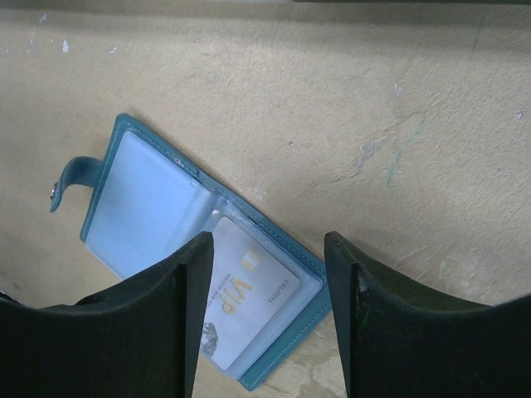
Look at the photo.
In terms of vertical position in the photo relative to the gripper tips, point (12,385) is further down.
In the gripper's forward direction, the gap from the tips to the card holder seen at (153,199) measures 3.7 centimetres.
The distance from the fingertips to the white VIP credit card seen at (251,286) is 4.0 centimetres.
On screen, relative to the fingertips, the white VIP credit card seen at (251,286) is lower.
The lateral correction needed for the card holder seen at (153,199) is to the left.
